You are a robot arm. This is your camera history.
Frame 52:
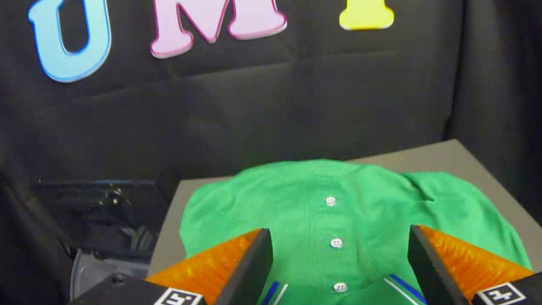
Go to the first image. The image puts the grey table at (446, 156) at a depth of 0.287 m.
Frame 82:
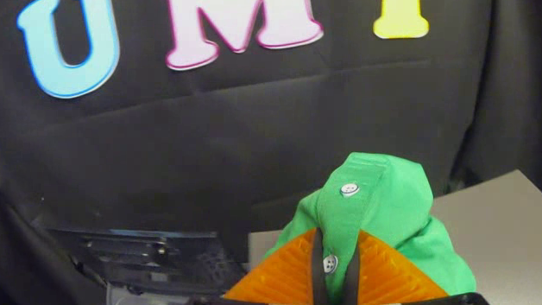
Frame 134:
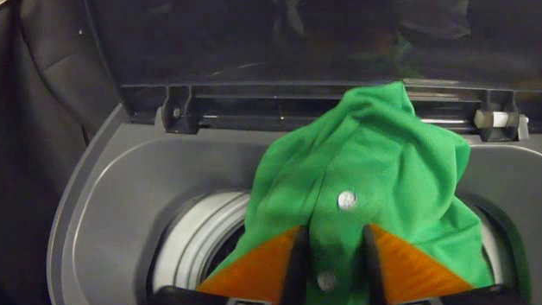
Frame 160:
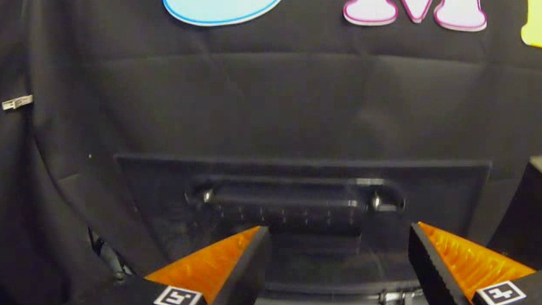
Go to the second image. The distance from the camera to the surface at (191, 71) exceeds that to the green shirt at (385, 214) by 0.465 m.
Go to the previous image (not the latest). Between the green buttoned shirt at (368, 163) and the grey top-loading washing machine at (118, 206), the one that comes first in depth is the green buttoned shirt.
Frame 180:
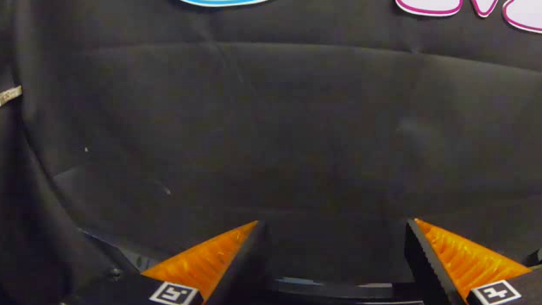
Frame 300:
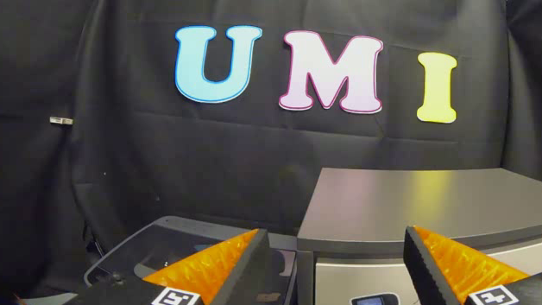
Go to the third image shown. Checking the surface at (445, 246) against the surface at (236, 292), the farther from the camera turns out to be the surface at (445, 246).
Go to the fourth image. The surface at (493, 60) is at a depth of 0.499 m.
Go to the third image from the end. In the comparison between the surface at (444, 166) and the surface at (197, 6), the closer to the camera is the surface at (444, 166).
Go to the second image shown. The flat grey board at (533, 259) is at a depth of 0.177 m.
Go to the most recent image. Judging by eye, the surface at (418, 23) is 0.846 m from the camera.
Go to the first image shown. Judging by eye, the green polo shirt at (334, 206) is 0.239 m from the camera.
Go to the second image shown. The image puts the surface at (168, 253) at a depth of 0.368 m.
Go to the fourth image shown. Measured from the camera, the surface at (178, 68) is 0.590 m away.
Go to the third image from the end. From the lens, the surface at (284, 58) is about 0.556 m away.
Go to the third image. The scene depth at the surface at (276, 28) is 0.165 m.
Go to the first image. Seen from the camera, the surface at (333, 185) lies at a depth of 0.267 m.
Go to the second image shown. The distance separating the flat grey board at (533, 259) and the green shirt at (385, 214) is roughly 0.220 m.
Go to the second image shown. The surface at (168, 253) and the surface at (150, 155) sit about 0.410 m from each other.
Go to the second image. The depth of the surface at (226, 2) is 0.534 m.
